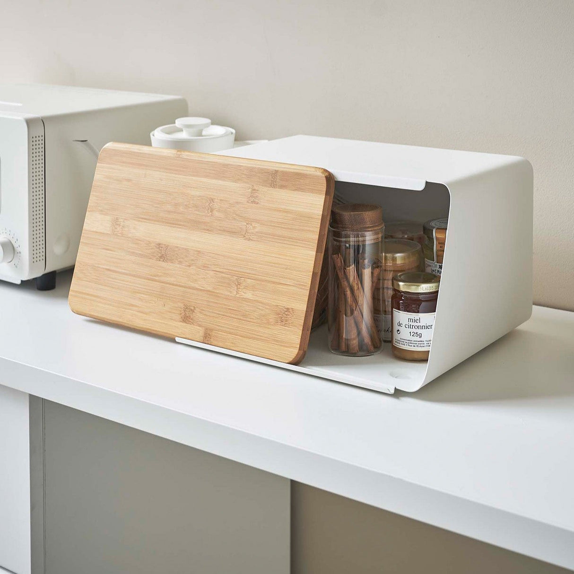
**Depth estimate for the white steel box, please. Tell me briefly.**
Estimated at 106.1 centimetres.

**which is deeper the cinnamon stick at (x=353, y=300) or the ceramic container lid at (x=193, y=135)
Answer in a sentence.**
The ceramic container lid is farther.

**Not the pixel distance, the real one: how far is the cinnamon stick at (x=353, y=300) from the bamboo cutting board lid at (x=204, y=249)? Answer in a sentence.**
That's roughly 15.8 centimetres.

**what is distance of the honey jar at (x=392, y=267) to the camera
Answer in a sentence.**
It's 113.9 centimetres away.

